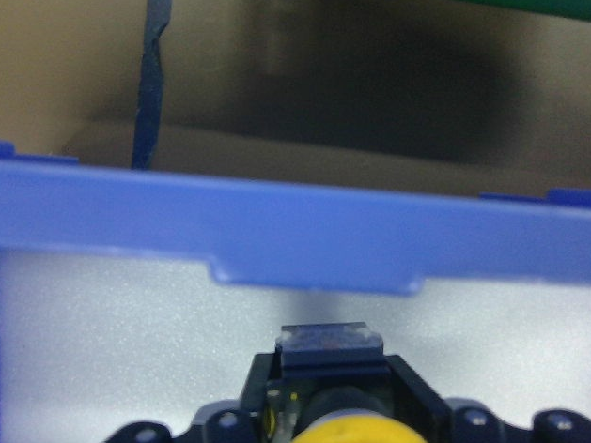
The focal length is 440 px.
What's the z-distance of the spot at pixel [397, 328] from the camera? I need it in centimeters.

~18.9 cm

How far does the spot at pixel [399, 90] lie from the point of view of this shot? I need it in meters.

~0.197 m

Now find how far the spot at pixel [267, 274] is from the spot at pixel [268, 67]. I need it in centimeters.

~15.2 cm

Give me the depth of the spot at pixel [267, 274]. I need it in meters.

~0.062 m

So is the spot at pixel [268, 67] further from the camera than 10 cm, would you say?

Yes

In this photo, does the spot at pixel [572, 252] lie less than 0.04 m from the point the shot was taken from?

No

